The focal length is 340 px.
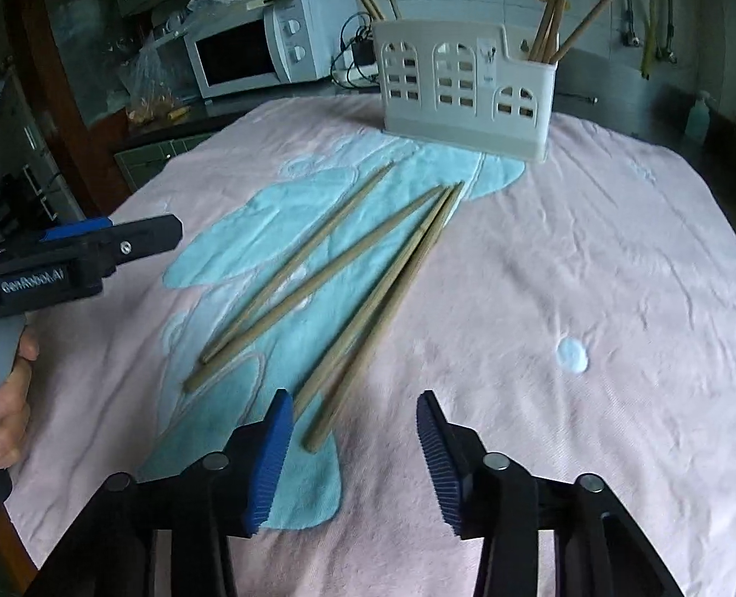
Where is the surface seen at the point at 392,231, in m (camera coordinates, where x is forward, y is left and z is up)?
(0.236, -0.017, 0.047)

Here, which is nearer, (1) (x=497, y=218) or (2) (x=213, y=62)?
(1) (x=497, y=218)

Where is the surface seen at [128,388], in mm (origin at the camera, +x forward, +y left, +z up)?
(168, 150, -55)

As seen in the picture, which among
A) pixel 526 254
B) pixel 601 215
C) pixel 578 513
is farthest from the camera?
pixel 601 215

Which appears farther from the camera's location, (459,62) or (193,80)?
(193,80)

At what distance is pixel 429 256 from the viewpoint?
0.216 m

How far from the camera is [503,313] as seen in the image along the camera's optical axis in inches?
7.08

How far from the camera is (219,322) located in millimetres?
198

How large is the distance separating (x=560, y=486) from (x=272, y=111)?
2.057 ft

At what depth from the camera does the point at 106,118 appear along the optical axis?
82.0 centimetres

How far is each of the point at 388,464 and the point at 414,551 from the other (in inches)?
1.62

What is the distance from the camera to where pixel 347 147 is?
0.351 metres

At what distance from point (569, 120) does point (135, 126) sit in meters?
1.246

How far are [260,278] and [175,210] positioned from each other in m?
0.175

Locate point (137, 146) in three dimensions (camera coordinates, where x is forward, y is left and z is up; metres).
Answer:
(0.826, 0.738, 0.508)

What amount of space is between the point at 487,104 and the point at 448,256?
192mm

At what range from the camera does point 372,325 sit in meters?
0.183

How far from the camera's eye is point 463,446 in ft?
0.268

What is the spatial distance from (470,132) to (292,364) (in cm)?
29.2

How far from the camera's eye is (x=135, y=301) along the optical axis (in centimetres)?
22.0

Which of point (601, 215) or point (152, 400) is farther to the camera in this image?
point (601, 215)

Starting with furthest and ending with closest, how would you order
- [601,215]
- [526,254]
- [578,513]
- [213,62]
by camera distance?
[213,62] → [601,215] → [526,254] → [578,513]

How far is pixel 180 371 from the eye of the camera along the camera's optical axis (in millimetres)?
175
